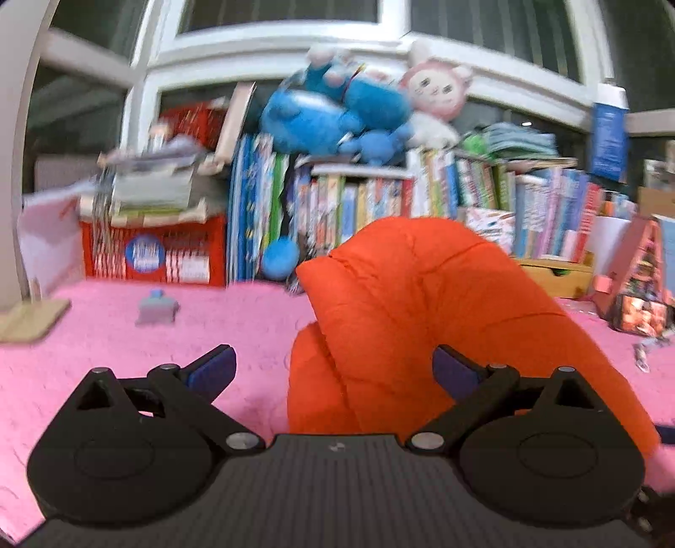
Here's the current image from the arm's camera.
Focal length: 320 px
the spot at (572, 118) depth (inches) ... 25.6
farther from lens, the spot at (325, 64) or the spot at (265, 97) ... spot at (265, 97)
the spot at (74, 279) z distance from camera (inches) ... 19.7
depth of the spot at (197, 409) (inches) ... 2.7
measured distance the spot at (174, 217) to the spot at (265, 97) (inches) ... 14.8
